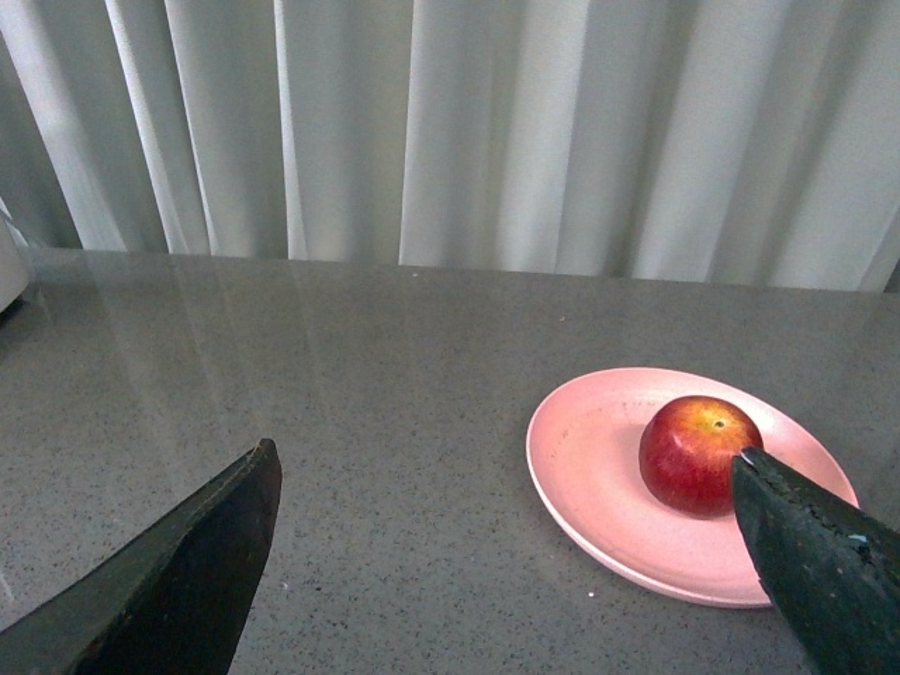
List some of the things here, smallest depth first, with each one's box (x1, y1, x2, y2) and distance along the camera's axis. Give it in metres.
- red apple: [638, 395, 764, 518], 0.359 m
- pink plate: [526, 368, 858, 608], 0.447 m
- gray curtain: [0, 0, 900, 291], 0.614 m

